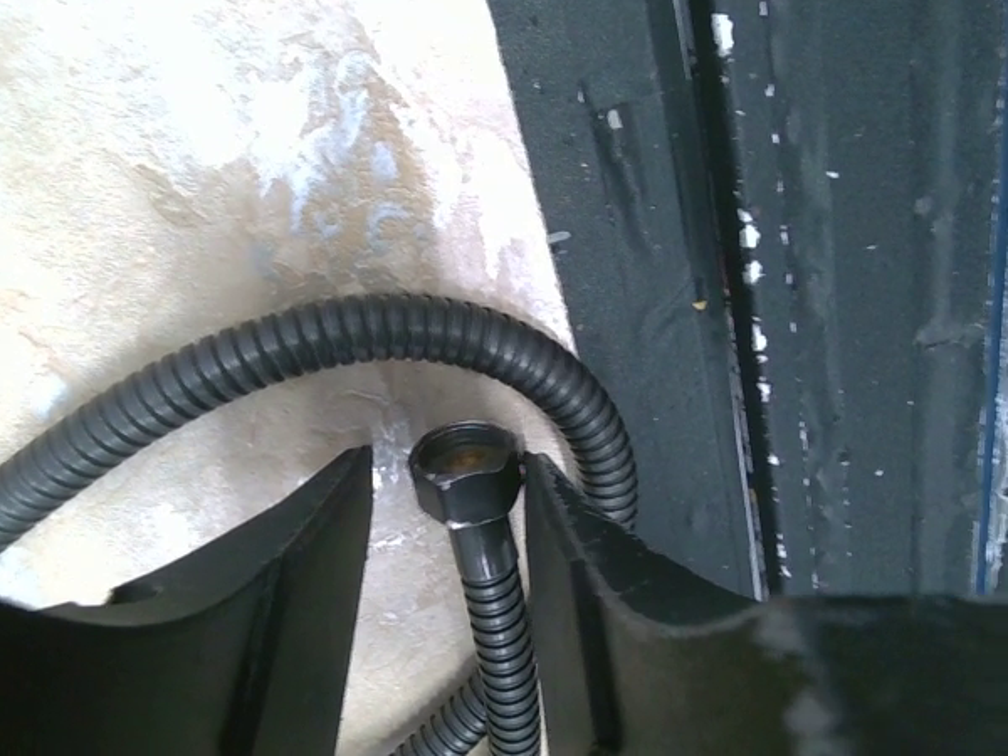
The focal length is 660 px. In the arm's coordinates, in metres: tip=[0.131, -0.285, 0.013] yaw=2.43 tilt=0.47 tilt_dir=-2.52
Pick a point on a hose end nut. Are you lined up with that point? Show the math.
Hose end nut: at (464, 462)
Going straight down, the gripper lands at: (445, 466)
Gap right in the image: about 0.004 m
Gap up in the image: about 0.005 m
Image right, in the arm's axes = (cos(yaw), sin(yaw)) = (cos(2.43), sin(2.43)) = (-0.757, 0.653)
Image up, in the arm's axes = (-sin(yaw), cos(yaw)) = (-0.653, -0.757)
Move = gap right * image right + gap up * image up = 0.004 * (-0.757, 0.653) + 0.005 * (-0.653, -0.757) = (-0.006, -0.001) m
Target = tip + move = (0.131, -0.285) + (-0.006, -0.001) = (0.125, -0.286) m
Distance to move = sqrt((-0.006)^2 + (-0.001)^2) = 0.006 m
Lined up (within 0.02 m)? 0.006 < 0.02, so yes
